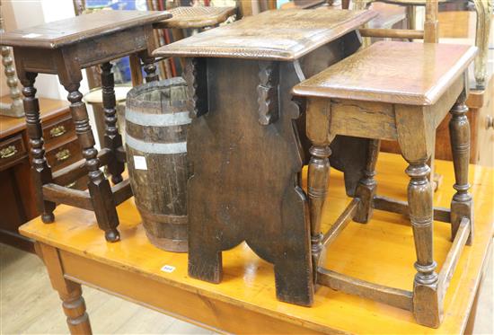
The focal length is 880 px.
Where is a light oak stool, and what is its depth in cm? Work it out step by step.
Position in the image: (406, 119)
Endpoints: (387, 41), (403, 308)
Size in the image = sqrt((403 - 387)^2 + (308 - 41)^2) = 267 px
Physical size: about 56.4 cm
Depth = focal length * physical size / size in the image = 880 * 56.4 / 267 = 185.9 cm
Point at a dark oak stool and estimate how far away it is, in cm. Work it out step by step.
Position in the image: (256, 136)
Endpoints: (218, 282), (269, 13)
Size in the image = sqrt((269 - 218)^2 + (282 - 13)^2) = 274 px
Physical size: about 61.5 cm
Depth = focal length * physical size / size in the image = 880 * 61.5 / 274 = 197.5 cm
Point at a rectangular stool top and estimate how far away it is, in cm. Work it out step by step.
Position in the image: (269, 34)
Endpoints: (153, 54), (375, 14)
Size in the image = sqrt((375 - 153)^2 + (54 - 14)^2) = 226 px
Physical size: about 50.7 cm
Depth = focal length * physical size / size in the image = 880 * 50.7 / 226 = 197.4 cm
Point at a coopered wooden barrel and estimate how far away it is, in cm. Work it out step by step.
Position in the image: (159, 159)
Endpoints: (154, 82), (166, 249)
Size in the image = sqrt((166 - 154)^2 + (249 - 82)^2) = 167 px
Physical size: about 41.5 cm
Depth = focal length * physical size / size in the image = 880 * 41.5 / 167 = 218.7 cm
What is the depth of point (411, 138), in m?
1.75
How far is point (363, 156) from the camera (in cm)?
233.6
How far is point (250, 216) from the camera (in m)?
2.01
